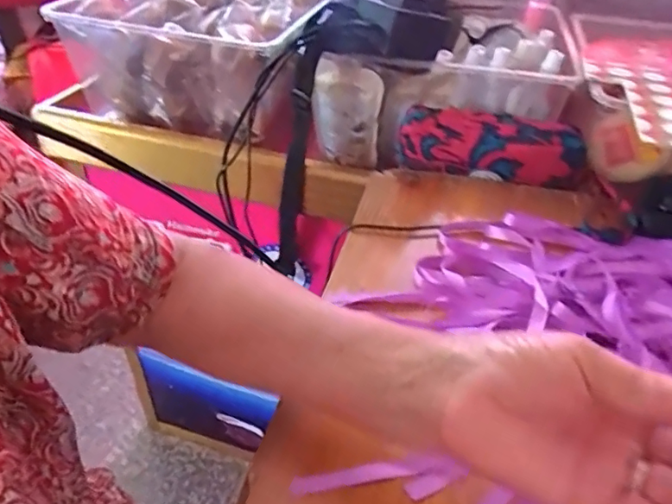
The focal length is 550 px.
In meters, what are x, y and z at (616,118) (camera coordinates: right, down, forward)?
(0.289, -0.137, 0.561)

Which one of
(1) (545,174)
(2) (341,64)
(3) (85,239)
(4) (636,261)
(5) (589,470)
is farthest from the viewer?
(2) (341,64)

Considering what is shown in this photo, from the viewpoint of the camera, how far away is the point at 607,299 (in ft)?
1.238

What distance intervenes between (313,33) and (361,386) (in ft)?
1.360

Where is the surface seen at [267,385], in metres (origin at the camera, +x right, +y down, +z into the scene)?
(-0.039, 0.076, 0.312)

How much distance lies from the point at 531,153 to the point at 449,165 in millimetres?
80

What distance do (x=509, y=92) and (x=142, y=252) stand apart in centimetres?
42.5

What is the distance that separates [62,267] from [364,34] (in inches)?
16.43

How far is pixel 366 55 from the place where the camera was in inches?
22.96

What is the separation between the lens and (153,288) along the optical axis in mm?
321

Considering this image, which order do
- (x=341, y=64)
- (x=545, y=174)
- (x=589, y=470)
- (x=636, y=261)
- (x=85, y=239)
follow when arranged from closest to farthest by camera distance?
(x=589, y=470), (x=85, y=239), (x=636, y=261), (x=545, y=174), (x=341, y=64)

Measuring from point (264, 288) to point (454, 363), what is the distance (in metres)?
0.129

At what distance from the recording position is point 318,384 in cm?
28.8

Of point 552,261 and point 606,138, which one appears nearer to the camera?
point 552,261

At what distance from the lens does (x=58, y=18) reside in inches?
25.05

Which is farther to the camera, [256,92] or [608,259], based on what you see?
[256,92]

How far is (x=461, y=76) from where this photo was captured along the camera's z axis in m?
0.573

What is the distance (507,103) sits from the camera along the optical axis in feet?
1.923

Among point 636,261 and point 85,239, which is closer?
point 85,239

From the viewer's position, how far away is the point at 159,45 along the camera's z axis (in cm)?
64.2

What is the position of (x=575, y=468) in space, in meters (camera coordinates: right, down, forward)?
(0.104, 0.094, 0.237)

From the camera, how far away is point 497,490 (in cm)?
27.9

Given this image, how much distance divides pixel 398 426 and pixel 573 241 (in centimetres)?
27.5
